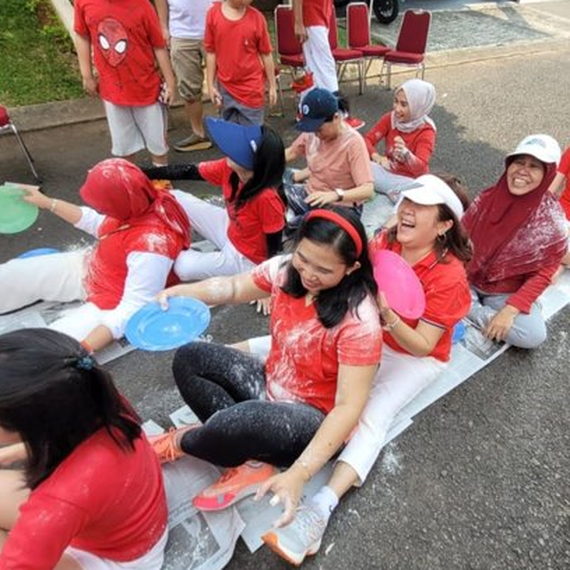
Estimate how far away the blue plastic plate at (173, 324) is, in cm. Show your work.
Opposite edges: (124, 335), (211, 314)
Real size: about 40.3 cm
Apparent size = sqrt((211 - 124)^2 + (335 - 314)^2) = 89 px
Focal length: about 470 px
Distance from the camera = focal length * real size / apparent size = 470 * 40.3 / 89 = 212.8 cm
